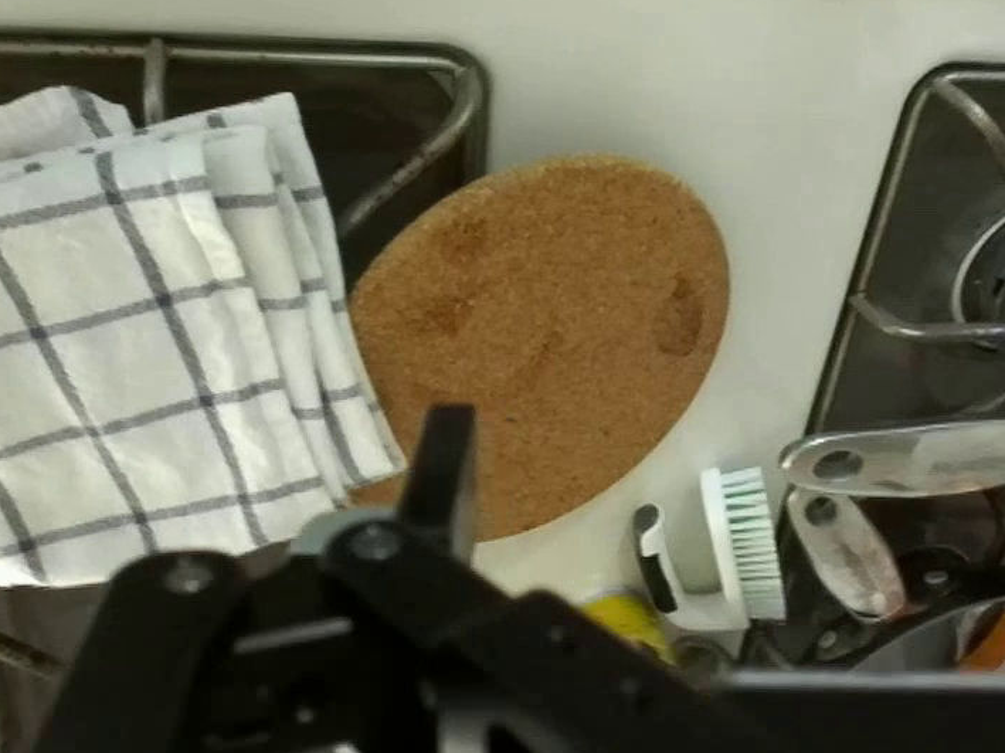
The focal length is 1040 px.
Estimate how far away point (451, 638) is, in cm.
9.8
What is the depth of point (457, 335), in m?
0.352
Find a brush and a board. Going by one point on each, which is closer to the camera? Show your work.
Brush: pixel (744, 548), depth ~ 51.0 cm
Board: pixel (553, 326), depth ~ 36.9 cm
Compare the depths: 36.9 < 51.0
Closer to the camera: board
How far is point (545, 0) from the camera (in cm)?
35.0
